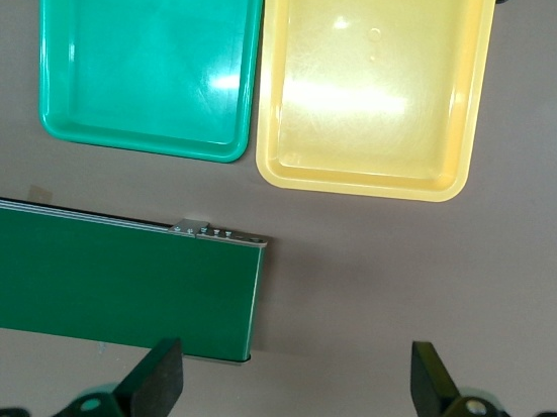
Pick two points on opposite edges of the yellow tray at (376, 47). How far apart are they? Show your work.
Physical size ≈ 26.5 cm
Edge pixels: (261, 68), (481, 84)
Apparent size = sqrt((481 - 261)^2 + (84 - 68)^2) = 221 px
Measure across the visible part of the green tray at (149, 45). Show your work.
Physical size ≈ 25.2 cm
Edge pixels: (41, 61), (255, 63)
Apparent size = sqrt((255 - 41)^2 + (63 - 61)^2) = 214 px
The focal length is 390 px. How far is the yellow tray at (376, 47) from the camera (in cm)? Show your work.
Depth = focal length * physical size / apparent size = 390 * 26.5 / 221 = 46.8 cm
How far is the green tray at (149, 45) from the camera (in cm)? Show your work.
Depth = focal length * physical size / apparent size = 390 * 25.2 / 214 = 45.9 cm
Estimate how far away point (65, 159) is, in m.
0.502
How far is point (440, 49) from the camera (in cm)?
48.5
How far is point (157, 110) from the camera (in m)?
0.492
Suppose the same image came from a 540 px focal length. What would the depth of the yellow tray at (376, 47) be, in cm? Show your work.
Depth = focal length * physical size / apparent size = 540 * 26.5 / 221 = 64.8 cm
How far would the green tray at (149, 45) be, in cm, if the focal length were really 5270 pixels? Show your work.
Depth = focal length * physical size / apparent size = 5270 * 25.2 / 214 = 620.6 cm
